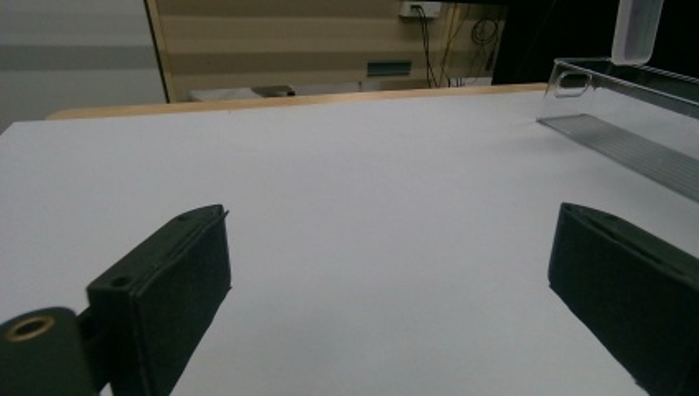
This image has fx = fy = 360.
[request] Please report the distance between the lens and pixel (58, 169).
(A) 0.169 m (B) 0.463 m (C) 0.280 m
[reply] C
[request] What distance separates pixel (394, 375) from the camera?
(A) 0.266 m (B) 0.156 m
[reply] B
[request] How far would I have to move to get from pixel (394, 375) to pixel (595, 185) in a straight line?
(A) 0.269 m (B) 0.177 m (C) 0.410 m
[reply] A
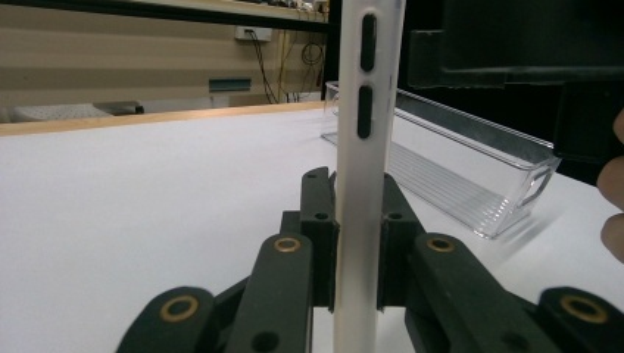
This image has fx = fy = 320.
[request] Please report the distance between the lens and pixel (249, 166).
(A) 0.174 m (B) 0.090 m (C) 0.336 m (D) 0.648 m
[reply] C
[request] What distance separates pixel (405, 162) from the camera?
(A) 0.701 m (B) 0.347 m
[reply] B
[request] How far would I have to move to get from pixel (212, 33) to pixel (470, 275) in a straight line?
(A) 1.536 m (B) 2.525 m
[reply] A
